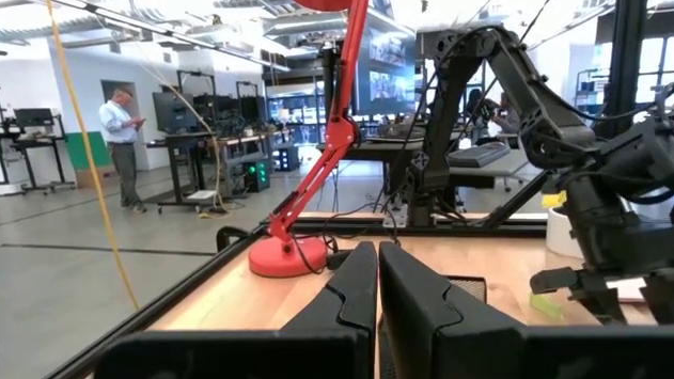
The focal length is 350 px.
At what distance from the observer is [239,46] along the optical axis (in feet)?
16.96

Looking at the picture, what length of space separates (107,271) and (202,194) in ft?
5.63

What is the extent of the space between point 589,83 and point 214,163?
4.90m

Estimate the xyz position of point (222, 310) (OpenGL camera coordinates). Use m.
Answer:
(-0.162, -0.172, -0.490)

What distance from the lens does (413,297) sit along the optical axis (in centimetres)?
7.1

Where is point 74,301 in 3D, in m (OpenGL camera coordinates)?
(-1.698, -0.725, -2.225)

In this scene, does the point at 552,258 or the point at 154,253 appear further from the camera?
the point at 154,253

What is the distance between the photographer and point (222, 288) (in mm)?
555

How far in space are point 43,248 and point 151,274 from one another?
1.53m

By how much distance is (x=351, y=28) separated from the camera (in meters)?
0.46

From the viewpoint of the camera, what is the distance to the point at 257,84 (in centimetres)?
532.9

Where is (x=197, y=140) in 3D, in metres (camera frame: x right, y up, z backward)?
(-1.650, 0.580, -4.094)

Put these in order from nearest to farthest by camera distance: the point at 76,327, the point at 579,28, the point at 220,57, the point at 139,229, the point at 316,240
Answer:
the point at 316,240
the point at 76,327
the point at 139,229
the point at 579,28
the point at 220,57

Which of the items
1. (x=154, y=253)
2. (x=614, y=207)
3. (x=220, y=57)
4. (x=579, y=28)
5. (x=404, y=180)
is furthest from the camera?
(x=220, y=57)

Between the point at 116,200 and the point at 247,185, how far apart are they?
71.82 inches

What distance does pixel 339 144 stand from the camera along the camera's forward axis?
0.50m

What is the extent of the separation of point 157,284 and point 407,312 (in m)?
2.71

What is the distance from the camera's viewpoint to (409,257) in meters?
0.09

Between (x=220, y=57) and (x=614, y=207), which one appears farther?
(x=220, y=57)

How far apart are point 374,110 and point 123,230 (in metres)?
3.31

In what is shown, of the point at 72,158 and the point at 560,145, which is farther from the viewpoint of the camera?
the point at 72,158

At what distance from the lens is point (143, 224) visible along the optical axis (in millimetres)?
3776

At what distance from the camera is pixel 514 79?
474 millimetres
